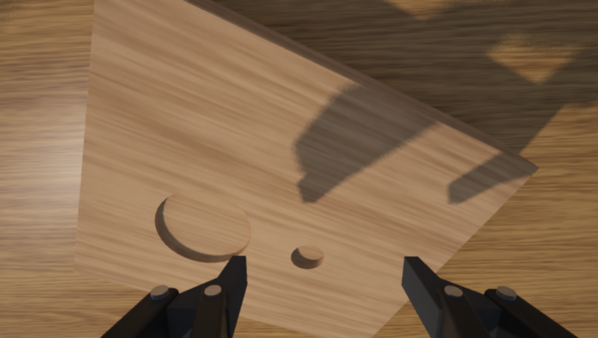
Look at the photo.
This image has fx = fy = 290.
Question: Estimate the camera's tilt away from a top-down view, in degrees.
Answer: 30

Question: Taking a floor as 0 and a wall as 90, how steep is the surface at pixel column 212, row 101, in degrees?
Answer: 0

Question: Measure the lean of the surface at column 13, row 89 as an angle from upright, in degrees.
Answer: 90

